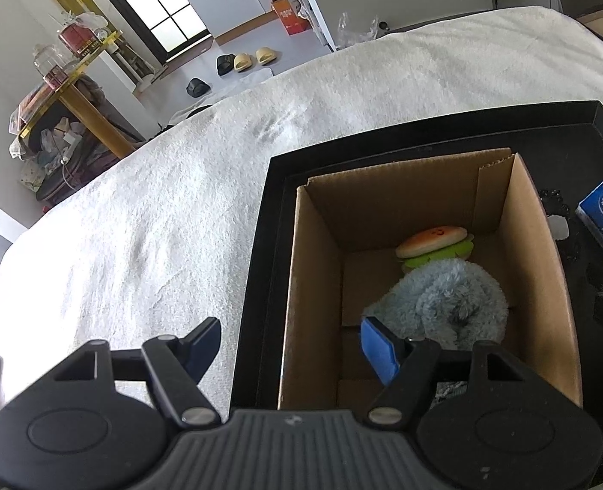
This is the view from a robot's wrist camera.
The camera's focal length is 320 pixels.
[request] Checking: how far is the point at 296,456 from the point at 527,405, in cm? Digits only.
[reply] 5.4
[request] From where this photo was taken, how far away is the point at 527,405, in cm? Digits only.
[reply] 5.4
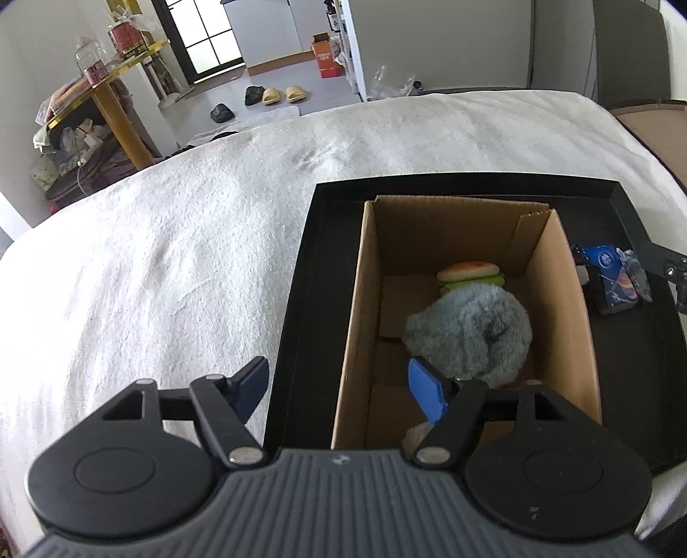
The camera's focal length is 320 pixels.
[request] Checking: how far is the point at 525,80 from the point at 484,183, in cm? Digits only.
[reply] 147.2
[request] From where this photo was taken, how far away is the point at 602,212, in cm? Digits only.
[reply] 28.3
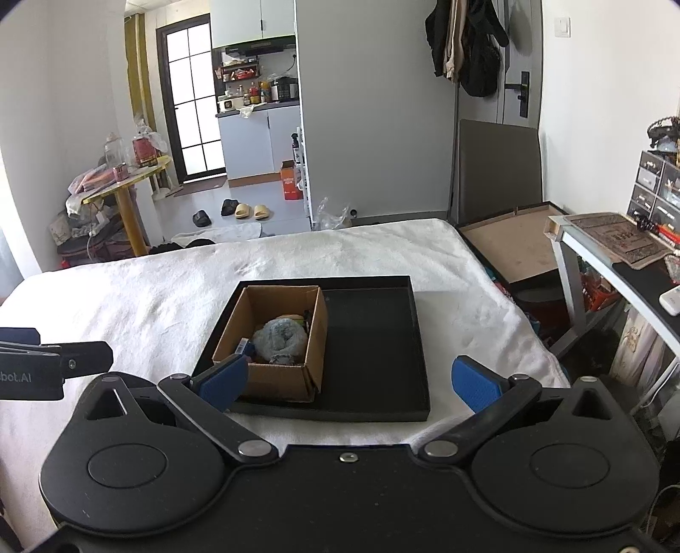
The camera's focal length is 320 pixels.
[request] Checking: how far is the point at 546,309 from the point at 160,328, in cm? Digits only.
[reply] 91.6
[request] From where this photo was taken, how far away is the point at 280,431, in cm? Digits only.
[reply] 42.5
